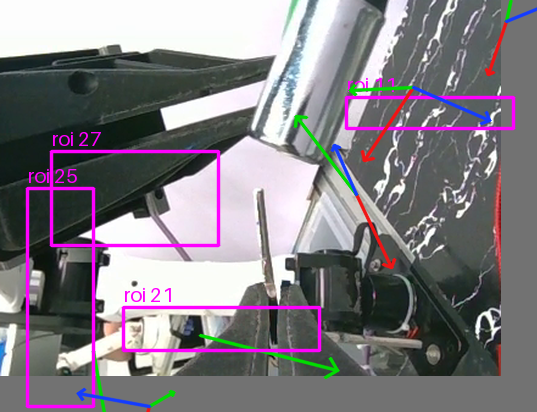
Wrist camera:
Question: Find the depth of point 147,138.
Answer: Roughly 20.1 cm

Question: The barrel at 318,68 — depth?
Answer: Roughly 14.2 cm

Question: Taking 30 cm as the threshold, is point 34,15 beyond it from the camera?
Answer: Yes

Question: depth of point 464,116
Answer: Roughly 54.3 cm

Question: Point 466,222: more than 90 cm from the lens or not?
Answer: No

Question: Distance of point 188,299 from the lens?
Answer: Roughly 51.5 cm

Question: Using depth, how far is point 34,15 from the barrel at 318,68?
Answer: Roughly 61.3 cm

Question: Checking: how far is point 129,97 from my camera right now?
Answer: Roughly 19.2 cm

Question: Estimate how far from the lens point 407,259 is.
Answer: Roughly 59.2 cm

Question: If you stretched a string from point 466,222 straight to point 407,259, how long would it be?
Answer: Roughly 10.1 cm

